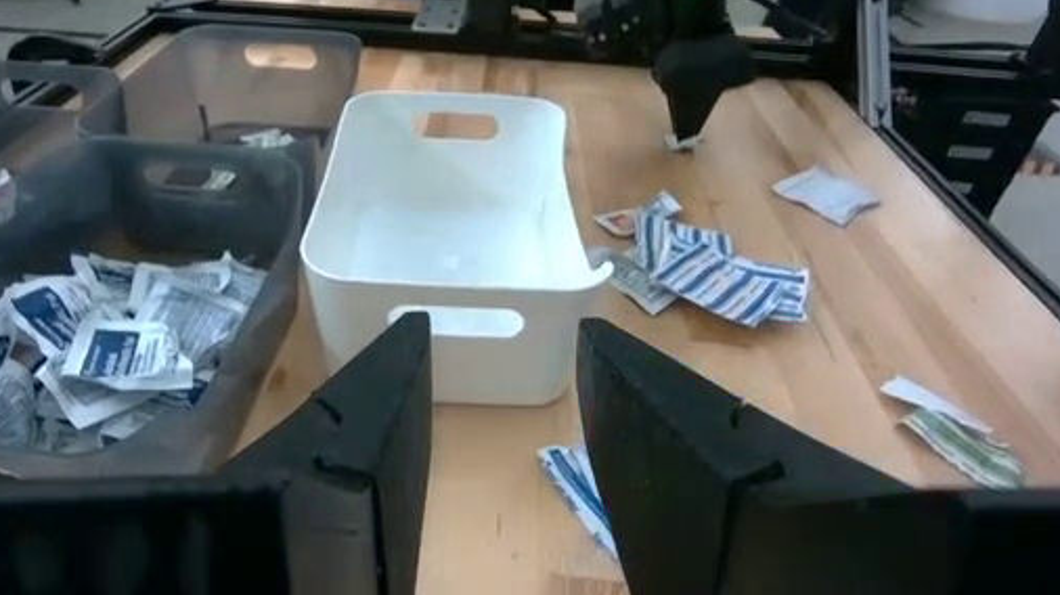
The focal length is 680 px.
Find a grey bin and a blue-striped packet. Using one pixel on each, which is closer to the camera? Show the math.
Grey bin: pixel (105, 200), depth ≈ 37.7 cm
Blue-striped packet: pixel (562, 459), depth ≈ 28.5 cm
Compare the depths: 28.5 < 37.7
Answer: blue-striped packet
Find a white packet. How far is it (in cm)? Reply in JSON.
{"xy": [124, 357], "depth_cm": 27.6}
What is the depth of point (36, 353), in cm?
28.1
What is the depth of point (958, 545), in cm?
3.7
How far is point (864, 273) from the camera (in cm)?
37.5
